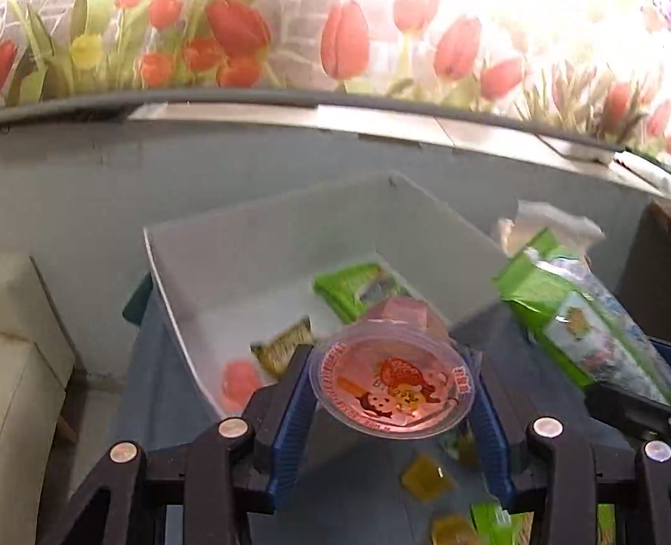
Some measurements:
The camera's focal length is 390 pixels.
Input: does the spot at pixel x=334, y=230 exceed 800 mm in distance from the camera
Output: Nope.
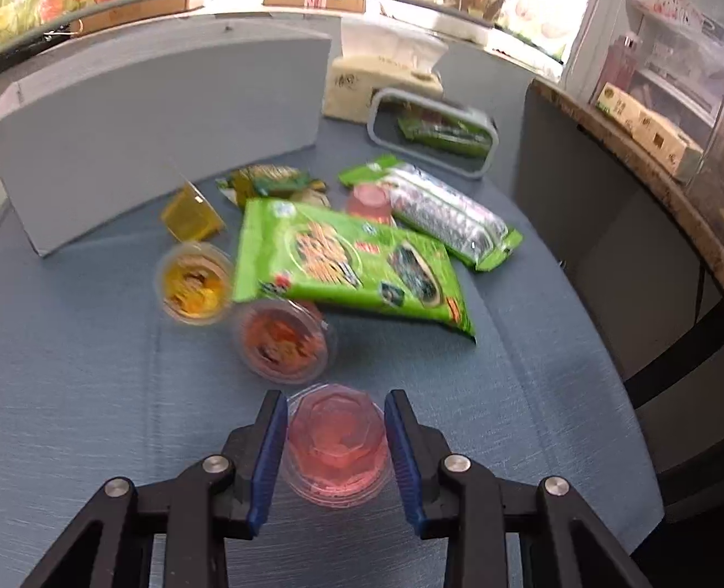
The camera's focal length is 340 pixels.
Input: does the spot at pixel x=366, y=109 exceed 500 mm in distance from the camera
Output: Nope.
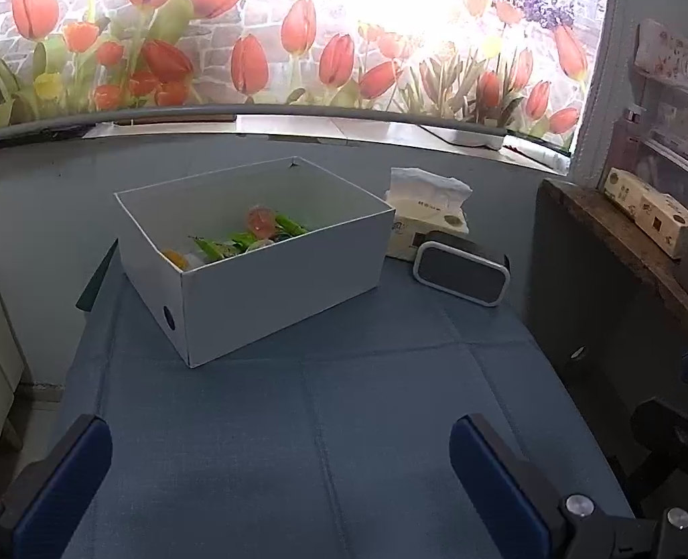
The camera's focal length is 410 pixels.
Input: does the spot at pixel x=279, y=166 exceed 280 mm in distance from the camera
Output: Yep.
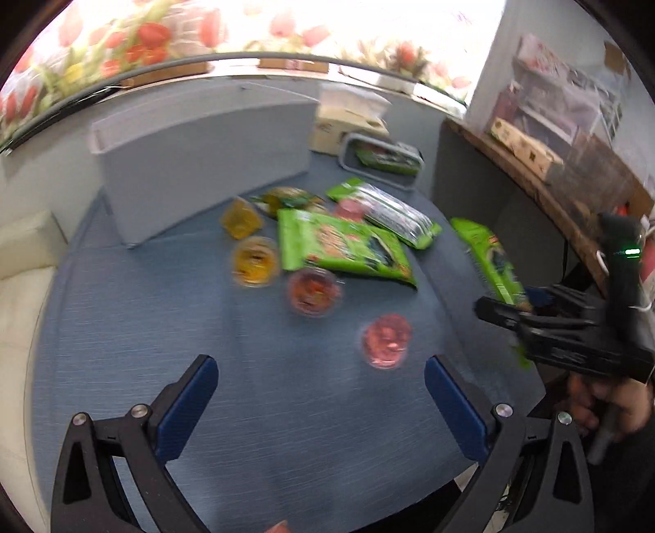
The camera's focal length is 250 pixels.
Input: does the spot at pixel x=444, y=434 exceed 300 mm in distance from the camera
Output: Nope.
